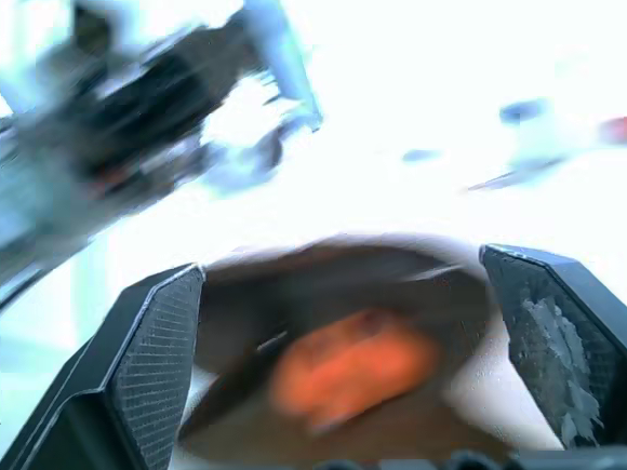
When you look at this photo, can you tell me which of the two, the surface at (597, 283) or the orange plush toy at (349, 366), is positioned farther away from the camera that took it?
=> The orange plush toy at (349, 366)
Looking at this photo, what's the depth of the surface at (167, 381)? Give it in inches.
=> Approx. 3.1 inches
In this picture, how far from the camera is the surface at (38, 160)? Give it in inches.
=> Approx. 7.0 inches
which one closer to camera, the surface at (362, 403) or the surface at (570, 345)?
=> The surface at (570, 345)
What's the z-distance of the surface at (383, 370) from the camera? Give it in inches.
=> Approx. 10.6 inches
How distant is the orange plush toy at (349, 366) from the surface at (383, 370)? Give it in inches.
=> Approx. 0.9 inches
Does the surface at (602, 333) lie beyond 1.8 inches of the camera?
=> Yes
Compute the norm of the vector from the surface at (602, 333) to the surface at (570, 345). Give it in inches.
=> Approx. 0.3 inches
